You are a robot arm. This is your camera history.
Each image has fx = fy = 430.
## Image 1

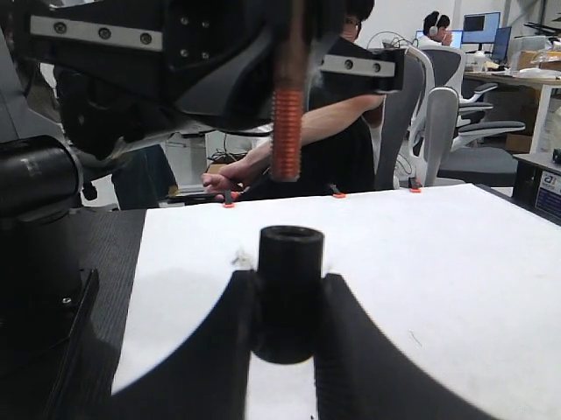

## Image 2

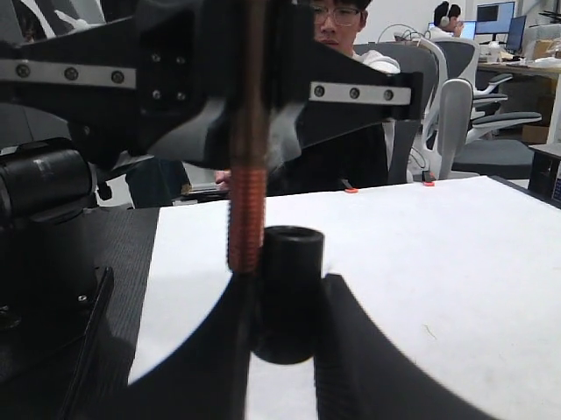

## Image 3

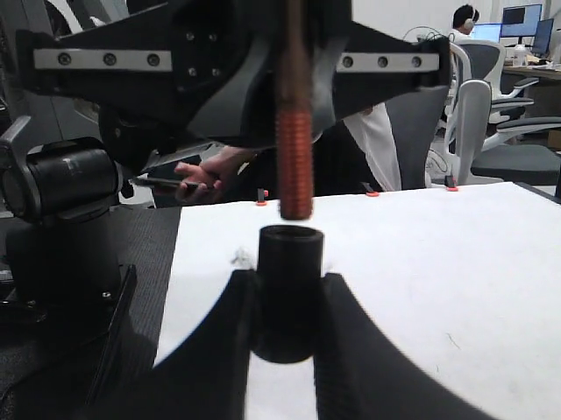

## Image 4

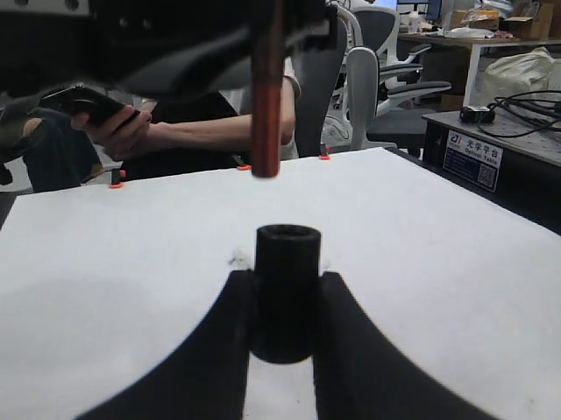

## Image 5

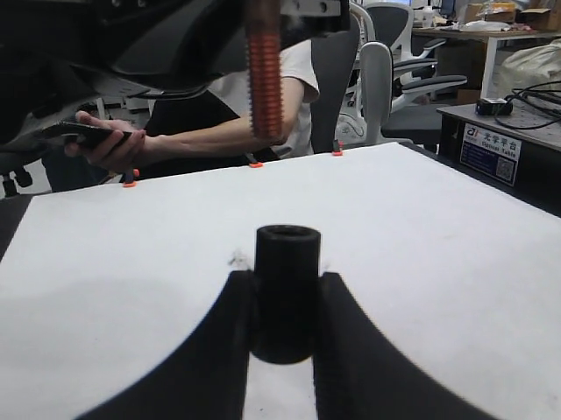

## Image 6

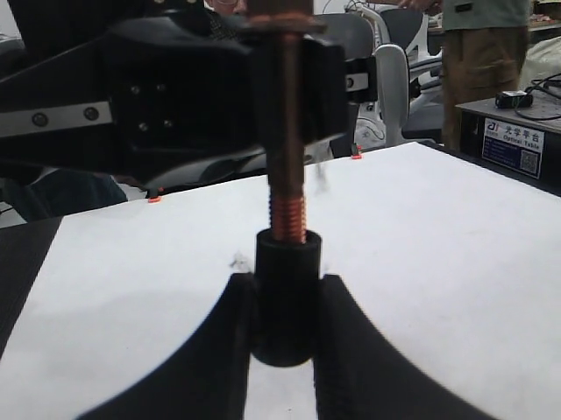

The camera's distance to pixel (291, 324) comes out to 107 millimeters.
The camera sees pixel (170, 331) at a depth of 383 millimeters.
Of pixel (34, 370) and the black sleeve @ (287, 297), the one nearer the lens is the black sleeve @ (287, 297).
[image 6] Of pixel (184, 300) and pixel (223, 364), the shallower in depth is pixel (223, 364).
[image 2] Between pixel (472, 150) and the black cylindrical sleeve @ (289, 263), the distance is 2161 millimeters.
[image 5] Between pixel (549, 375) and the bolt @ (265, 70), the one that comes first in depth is the bolt @ (265, 70).
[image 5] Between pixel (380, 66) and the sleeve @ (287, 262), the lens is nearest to the sleeve @ (287, 262).
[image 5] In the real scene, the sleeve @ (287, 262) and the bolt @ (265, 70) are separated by 46 millimeters, point to point.
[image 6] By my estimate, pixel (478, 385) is 292 millimeters from the camera.
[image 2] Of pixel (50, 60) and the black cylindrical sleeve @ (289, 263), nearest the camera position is the black cylindrical sleeve @ (289, 263).
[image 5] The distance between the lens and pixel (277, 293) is 105 millimeters.
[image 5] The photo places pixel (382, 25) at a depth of 2935 millimeters.
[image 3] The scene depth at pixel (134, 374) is 353 millimeters.
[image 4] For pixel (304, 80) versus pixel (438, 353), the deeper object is pixel (304, 80).
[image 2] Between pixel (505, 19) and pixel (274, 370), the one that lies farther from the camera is pixel (505, 19).
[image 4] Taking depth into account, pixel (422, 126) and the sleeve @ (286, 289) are 1989 millimeters apart.
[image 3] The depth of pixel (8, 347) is 379 millimeters.
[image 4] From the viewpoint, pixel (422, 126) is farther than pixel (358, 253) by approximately 1510 millimeters.
